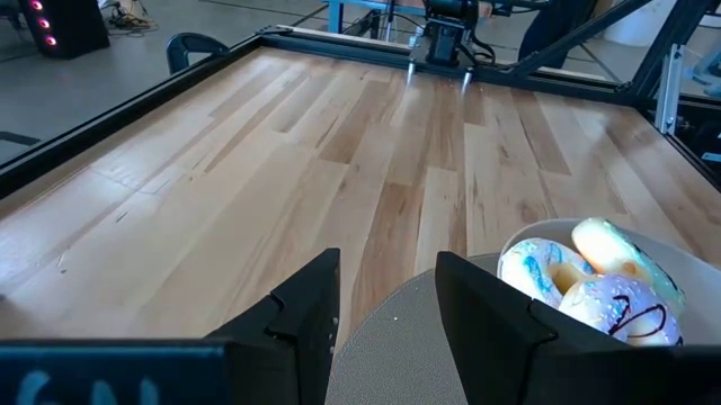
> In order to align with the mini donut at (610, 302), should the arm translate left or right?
right
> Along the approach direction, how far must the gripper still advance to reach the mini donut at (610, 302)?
71 mm
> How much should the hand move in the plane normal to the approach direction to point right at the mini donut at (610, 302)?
124 mm right, 61 mm down
